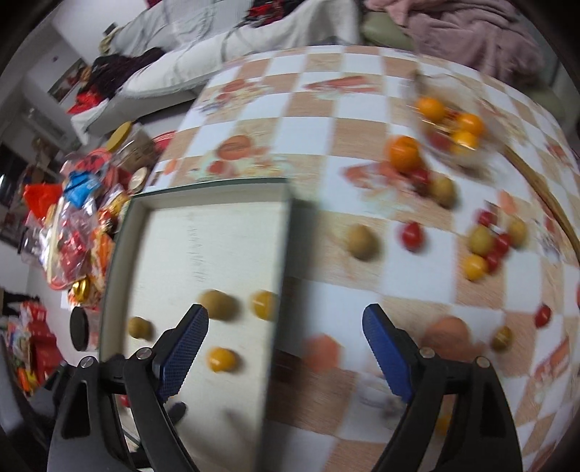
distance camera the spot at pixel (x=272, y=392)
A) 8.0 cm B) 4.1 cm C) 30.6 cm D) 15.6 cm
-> D
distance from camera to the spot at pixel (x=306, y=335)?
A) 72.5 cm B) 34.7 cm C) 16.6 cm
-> C
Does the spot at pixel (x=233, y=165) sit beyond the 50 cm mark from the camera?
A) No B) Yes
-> A
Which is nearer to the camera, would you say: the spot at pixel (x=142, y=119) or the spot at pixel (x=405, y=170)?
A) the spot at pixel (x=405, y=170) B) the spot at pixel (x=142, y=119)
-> A
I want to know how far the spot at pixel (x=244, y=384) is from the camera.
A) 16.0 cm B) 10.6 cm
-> A
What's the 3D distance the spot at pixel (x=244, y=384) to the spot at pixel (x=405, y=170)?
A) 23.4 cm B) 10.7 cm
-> A
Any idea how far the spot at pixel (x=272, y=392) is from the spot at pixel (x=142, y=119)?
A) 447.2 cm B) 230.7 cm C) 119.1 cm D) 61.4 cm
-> B
